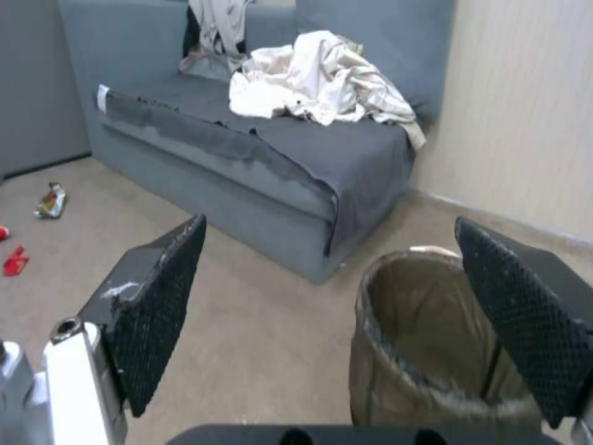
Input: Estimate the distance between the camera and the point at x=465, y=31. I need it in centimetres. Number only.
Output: 112.7
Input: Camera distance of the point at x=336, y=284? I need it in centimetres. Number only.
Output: 88.1
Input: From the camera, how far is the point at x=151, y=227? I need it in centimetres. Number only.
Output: 106.1
